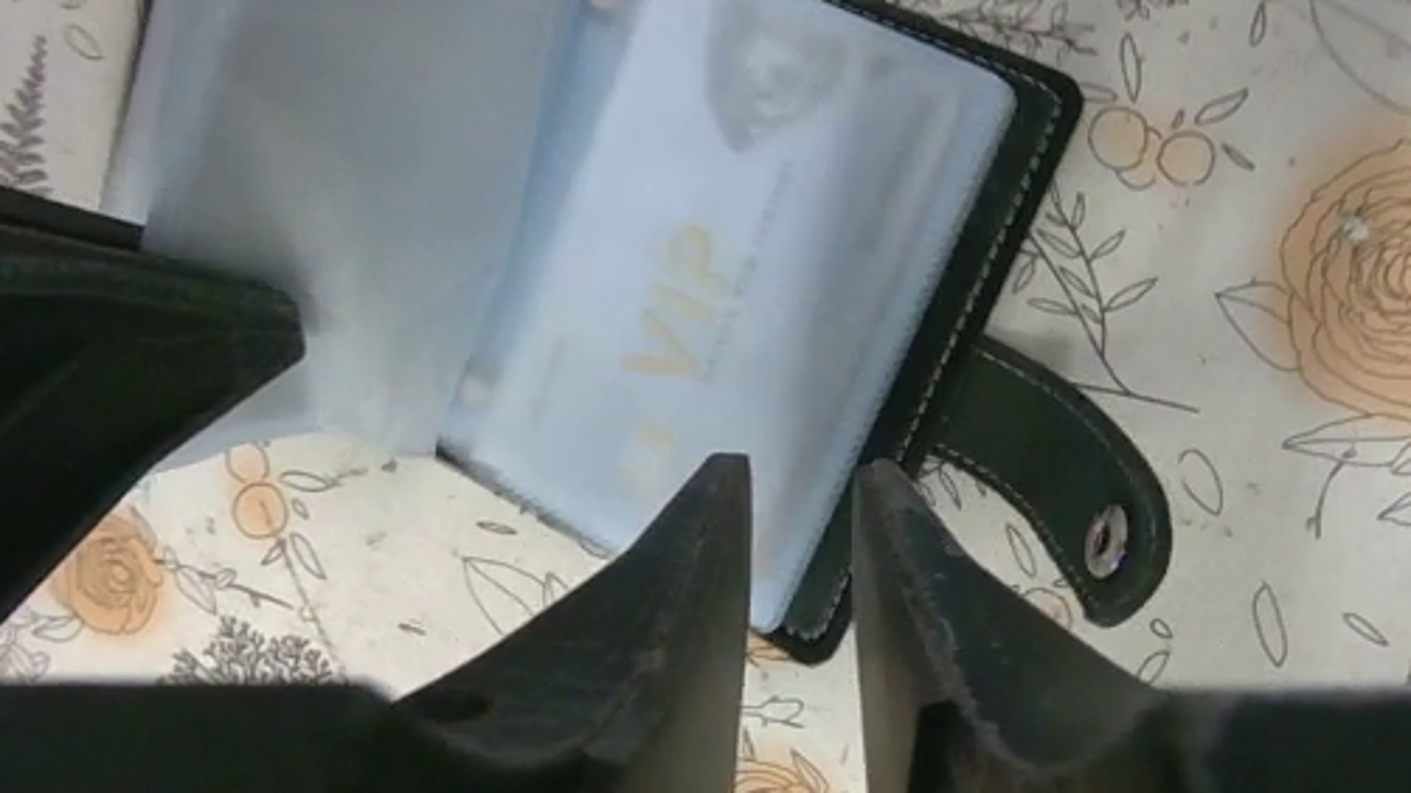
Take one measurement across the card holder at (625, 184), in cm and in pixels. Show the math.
Physical size ≈ 15.8 cm
Edges: (134, 74), (1060, 380)
Size in pixels = sqrt((1060 - 134)^2 + (380 - 74)^2) = 975 px
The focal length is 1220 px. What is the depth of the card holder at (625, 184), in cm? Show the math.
Distance = focal length * physical size / size in pixels = 1220 * 15.8 / 975 = 19.8 cm
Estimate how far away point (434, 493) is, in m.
0.226
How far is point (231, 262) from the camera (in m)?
0.196
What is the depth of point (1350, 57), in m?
0.176
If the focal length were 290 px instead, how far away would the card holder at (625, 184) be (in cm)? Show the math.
Distance = focal length * physical size / size in pixels = 290 * 15.8 / 975 = 4.7 cm
